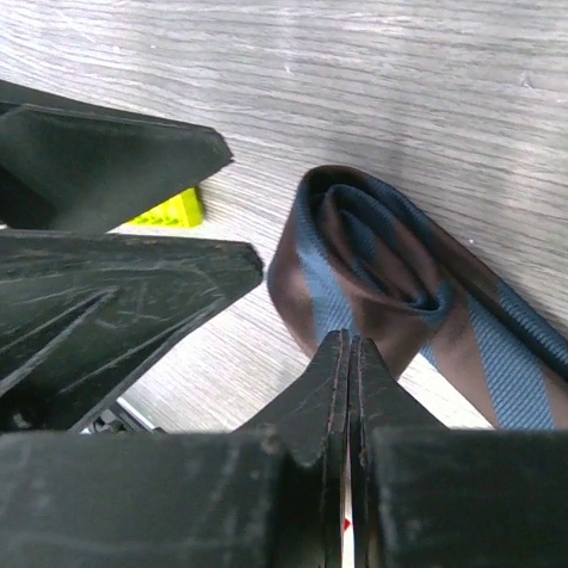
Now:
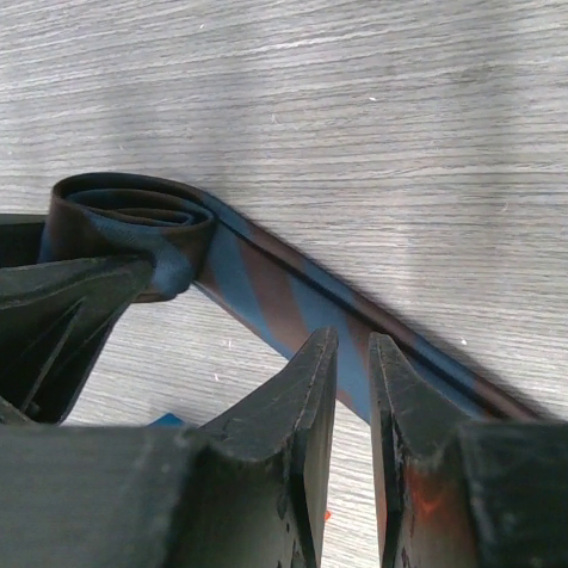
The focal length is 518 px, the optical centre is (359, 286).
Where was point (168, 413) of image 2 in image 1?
hidden
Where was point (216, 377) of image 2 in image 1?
hidden
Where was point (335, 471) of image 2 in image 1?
hidden
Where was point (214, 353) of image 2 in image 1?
hidden
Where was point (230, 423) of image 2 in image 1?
on the gripper
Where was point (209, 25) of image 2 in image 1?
out of view
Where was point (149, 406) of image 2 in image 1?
[282, 367]
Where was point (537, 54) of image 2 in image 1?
out of view
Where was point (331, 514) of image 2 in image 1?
hidden
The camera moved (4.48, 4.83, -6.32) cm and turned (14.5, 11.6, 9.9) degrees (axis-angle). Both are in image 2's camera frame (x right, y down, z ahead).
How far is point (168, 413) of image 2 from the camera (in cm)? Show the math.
Same point in image 1: hidden, so can't triangulate
Depth ≈ 29.5 cm
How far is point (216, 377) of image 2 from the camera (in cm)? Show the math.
Same point in image 1: hidden, so can't triangulate
Depth ≈ 27.4 cm
